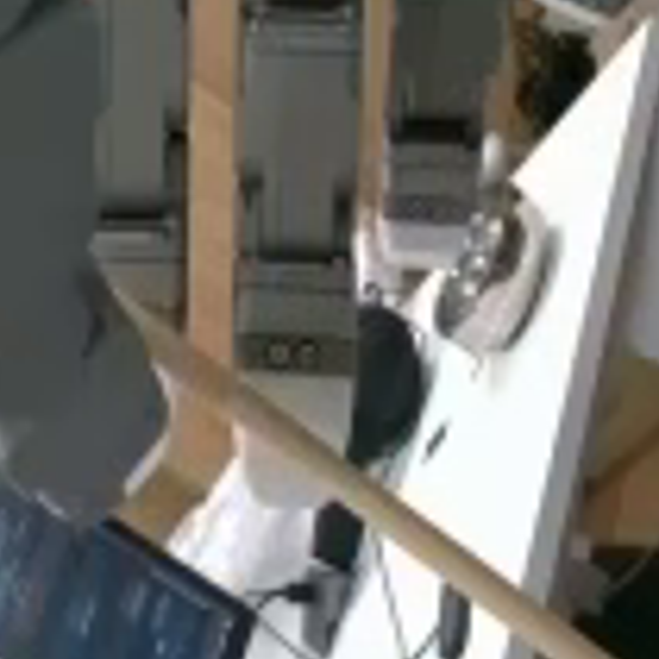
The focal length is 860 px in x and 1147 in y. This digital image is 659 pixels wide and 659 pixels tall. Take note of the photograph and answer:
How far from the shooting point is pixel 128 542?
82.4 centimetres

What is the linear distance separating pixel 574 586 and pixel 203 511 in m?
0.429

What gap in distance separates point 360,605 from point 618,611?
0.284 meters

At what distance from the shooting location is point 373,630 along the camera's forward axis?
0.755 meters

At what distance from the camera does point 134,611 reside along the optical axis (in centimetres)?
81.3

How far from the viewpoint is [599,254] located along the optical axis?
60.2cm

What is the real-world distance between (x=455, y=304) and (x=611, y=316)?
0.127m

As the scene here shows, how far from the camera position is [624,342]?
2.100 feet

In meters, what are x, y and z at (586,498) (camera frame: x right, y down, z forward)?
(0.579, 0.287, 2.033)

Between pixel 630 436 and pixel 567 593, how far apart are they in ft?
3.356

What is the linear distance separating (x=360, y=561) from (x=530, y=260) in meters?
0.312

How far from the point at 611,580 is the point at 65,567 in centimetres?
56.7

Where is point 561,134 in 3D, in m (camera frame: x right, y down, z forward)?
(0.201, -0.129, 0.764)

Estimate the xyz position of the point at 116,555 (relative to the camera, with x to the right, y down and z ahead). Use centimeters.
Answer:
(-20.5, 16.3, 82.2)

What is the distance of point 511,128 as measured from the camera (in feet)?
10.449

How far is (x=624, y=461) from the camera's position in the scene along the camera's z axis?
1949 mm

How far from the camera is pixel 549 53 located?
300.3 cm

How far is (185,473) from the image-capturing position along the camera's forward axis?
7.772 ft
